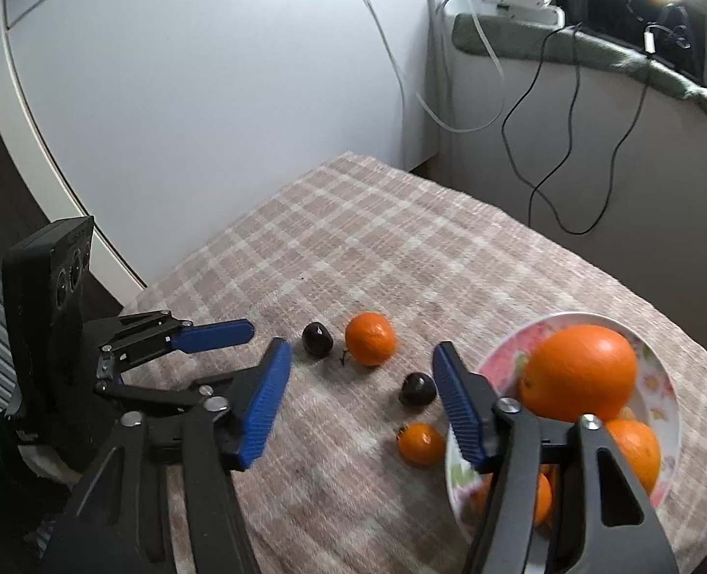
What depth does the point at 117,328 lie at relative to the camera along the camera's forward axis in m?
0.160

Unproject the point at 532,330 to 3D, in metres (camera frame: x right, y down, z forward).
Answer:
(0.117, 0.030, 0.171)

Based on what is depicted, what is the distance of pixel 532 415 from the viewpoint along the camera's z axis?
0.228ft

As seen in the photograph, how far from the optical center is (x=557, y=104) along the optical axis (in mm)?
320

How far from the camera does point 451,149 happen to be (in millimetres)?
576

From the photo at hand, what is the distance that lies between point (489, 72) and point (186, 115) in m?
0.475

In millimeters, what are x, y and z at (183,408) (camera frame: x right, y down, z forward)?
(-80, 58, 117)

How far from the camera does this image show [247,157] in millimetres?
346

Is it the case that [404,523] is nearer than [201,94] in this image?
Yes

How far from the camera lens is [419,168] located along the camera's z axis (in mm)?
638

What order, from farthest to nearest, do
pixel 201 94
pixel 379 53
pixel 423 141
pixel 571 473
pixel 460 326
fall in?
pixel 423 141
pixel 379 53
pixel 201 94
pixel 460 326
pixel 571 473

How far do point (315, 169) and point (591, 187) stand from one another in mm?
461

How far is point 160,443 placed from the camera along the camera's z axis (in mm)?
62

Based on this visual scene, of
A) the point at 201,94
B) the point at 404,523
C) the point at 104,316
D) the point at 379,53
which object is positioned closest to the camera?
the point at 404,523

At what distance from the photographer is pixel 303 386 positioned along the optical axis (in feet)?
0.695

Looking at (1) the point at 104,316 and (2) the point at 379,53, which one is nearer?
(1) the point at 104,316

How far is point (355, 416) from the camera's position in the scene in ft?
0.632

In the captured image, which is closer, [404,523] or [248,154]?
[404,523]

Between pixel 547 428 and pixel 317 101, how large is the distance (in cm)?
43.8

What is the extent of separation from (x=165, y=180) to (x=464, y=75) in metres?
0.523

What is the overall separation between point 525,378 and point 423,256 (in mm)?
150

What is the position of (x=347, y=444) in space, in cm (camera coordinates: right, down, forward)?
(-0.4, 10.4, 18.0)

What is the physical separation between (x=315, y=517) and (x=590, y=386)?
176 millimetres
